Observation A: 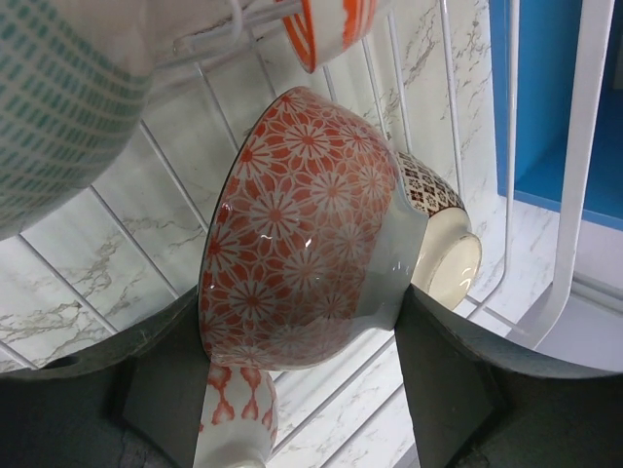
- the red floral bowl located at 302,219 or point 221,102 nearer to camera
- the red floral bowl located at 302,219
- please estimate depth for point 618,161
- ~34.1 centimetres
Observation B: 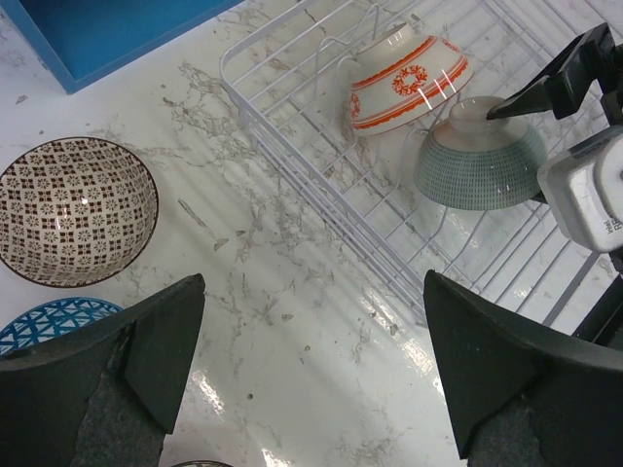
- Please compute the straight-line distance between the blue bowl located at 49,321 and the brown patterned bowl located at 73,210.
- ~10.1 centimetres
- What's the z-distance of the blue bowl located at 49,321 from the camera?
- ~27.1 centimetres
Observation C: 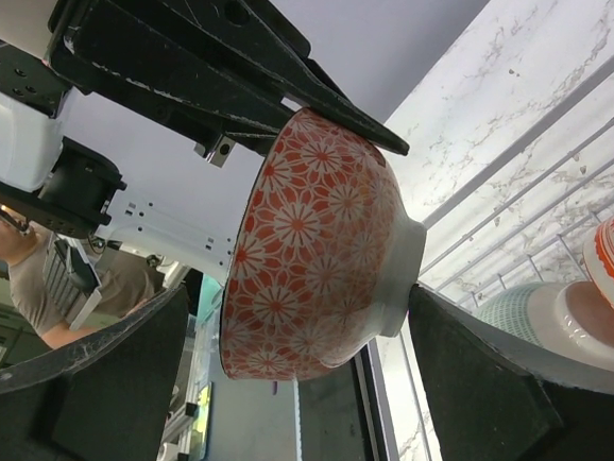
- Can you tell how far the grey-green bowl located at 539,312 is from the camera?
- ~23.5 centimetres
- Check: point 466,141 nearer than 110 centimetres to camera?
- yes
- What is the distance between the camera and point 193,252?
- ~52.5 centimetres
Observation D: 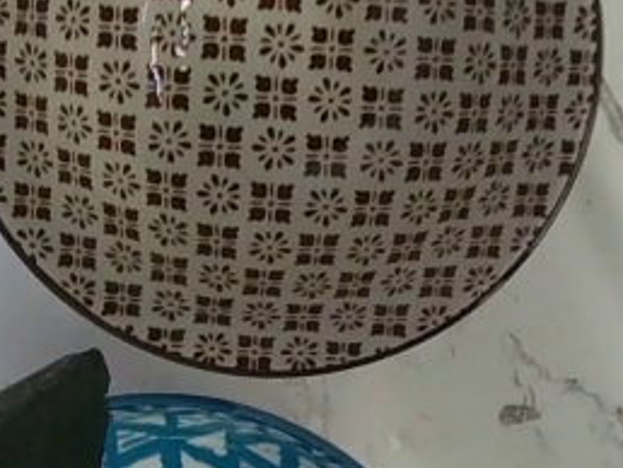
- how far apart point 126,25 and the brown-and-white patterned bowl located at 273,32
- ~3.2 centimetres
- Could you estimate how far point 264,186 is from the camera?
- ~21.9 centimetres
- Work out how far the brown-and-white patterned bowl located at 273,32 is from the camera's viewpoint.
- ~21.7 centimetres
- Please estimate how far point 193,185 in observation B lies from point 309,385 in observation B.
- ~21.4 centimetres
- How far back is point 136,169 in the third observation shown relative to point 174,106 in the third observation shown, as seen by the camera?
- ~66.3 centimetres
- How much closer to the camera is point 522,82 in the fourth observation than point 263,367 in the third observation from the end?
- 15.1 centimetres
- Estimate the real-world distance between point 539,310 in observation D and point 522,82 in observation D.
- ~7.2 centimetres
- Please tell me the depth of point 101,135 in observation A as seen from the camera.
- ~7.1 centimetres
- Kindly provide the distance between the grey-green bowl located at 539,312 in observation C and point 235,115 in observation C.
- ~19.9 centimetres
